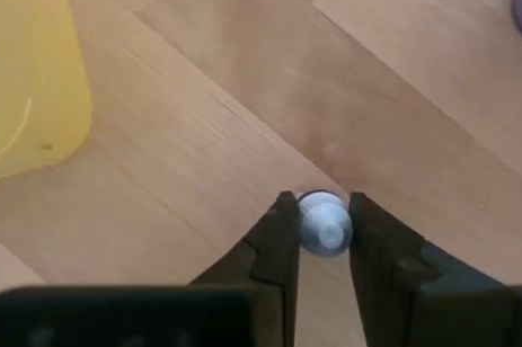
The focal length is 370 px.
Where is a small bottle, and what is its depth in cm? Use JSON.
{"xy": [325, 230], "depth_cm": 8.9}
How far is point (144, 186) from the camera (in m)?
0.130
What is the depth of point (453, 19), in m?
0.139
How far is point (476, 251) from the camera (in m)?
0.132
